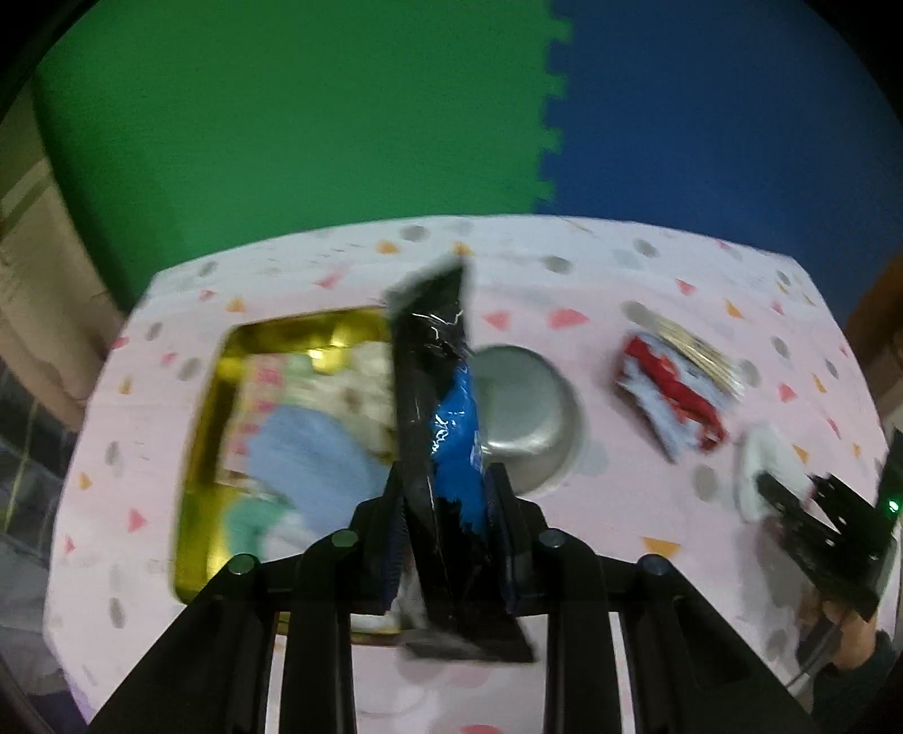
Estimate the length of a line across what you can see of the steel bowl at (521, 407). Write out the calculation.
True span ≈ 9.8 cm
Opposite edges: (519, 347), (540, 485)
Apparent span = √((540 − 519)² + (485 − 347)²) = 140 px
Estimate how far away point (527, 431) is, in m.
0.214
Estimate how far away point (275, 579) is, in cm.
6.6
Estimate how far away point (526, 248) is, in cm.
36.6
